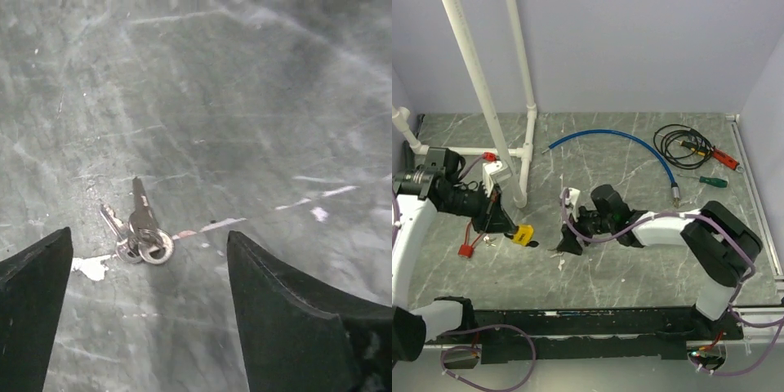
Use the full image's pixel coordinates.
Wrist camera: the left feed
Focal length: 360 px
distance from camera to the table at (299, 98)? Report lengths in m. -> 0.200 m.
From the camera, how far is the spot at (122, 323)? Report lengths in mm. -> Close to 191 mm.
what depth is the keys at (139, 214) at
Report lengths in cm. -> It's 20.1 cm away.
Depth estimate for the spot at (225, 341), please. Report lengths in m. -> Roughly 0.182 m from the viewpoint.
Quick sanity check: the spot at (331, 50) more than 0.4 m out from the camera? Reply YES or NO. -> NO
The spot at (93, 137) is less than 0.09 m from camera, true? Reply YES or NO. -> NO
